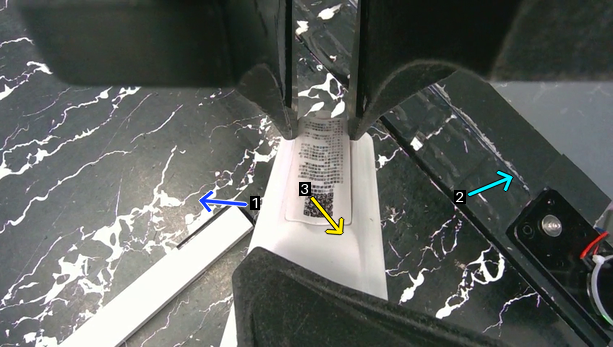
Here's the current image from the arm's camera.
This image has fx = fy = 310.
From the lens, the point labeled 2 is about 30.6 cm away.
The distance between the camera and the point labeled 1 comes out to 26.1 cm.
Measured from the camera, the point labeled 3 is 10.9 cm away.
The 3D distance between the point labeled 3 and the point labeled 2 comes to 27.4 cm.
